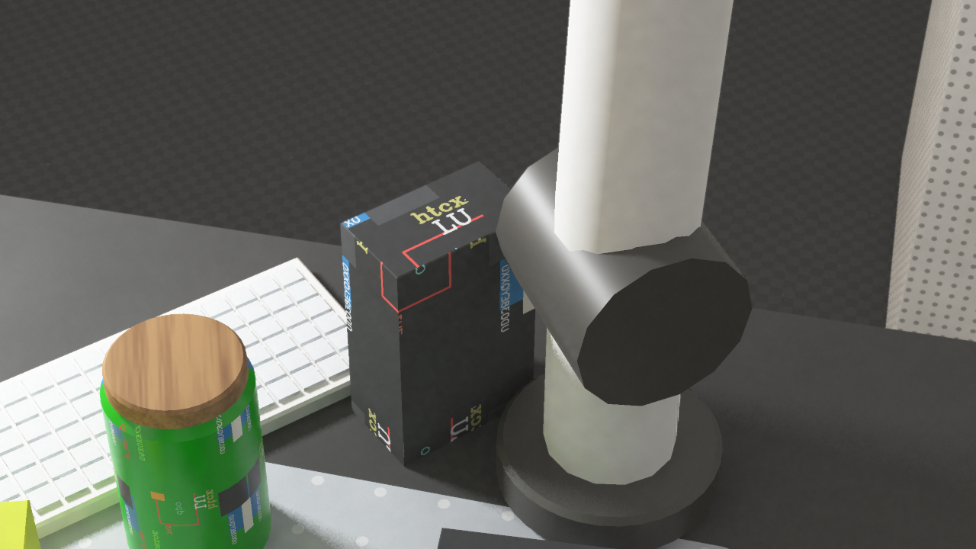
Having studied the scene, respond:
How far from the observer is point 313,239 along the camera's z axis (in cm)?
278.4

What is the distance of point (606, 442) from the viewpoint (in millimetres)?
1152

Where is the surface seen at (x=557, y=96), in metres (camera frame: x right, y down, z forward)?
(0.111, -0.283, 3.041)

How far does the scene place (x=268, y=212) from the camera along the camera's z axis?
282.8 cm

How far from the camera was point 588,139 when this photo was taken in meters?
1.012

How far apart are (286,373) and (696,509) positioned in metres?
0.291

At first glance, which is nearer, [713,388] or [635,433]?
[635,433]

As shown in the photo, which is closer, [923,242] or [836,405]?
[836,405]

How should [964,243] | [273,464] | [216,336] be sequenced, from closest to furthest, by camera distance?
[216,336] < [273,464] < [964,243]

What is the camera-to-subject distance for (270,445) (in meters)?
1.247

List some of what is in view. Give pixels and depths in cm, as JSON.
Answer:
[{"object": "box", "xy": [434, 314], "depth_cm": 116.3}]

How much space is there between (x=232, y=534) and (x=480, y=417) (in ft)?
0.645

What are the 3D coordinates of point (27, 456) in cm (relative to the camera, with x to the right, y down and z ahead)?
(-29.3, 11.6, 121.6)

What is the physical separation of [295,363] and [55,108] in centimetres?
184.7

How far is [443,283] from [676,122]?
218 millimetres

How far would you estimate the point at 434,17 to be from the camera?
10.501 ft

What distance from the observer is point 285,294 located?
1.329m

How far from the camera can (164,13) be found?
3.207 metres
